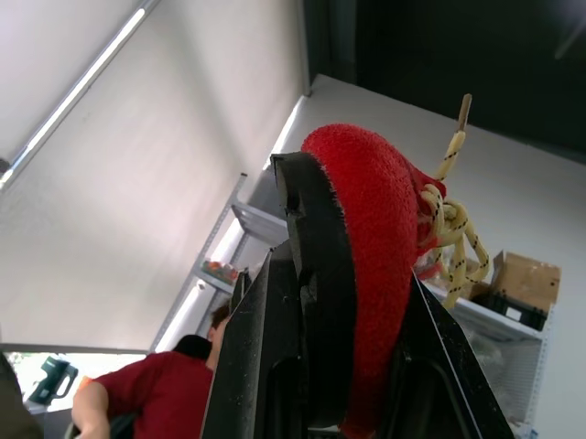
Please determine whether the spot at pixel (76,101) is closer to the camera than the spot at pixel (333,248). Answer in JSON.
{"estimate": false}

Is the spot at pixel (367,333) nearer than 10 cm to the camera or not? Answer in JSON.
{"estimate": true}

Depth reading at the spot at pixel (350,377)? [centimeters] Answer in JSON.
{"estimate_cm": 6.4}

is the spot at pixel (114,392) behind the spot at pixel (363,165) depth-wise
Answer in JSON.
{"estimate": true}

